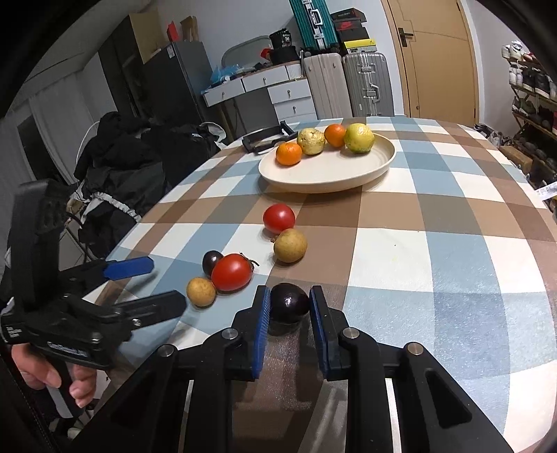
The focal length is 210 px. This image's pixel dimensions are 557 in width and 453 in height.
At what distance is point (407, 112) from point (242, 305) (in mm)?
2471

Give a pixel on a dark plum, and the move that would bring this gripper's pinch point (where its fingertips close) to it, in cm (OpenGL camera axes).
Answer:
[290,302], offset (0.0, 0.2, 1.2)

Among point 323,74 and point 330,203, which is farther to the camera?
point 323,74

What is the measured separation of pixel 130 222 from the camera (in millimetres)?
596

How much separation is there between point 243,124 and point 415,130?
2.330 meters

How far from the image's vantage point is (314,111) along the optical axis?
62.43 inches

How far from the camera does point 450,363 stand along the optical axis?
0.086 metres

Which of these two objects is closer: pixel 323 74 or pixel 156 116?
pixel 323 74

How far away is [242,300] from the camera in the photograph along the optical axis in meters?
0.167

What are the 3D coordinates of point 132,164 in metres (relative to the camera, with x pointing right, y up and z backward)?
(-0.561, 0.273, -0.583)

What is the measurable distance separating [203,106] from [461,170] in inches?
89.30

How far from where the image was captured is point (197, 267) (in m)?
0.212

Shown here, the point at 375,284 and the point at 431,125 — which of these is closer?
the point at 375,284

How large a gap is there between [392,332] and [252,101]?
253.1 cm

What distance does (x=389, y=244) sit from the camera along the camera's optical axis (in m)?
0.170

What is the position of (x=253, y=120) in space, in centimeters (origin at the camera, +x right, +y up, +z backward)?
(-40.2, 140.0, -217.8)

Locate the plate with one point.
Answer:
(348, 176)

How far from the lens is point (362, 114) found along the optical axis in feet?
4.827

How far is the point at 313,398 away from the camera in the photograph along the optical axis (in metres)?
0.100
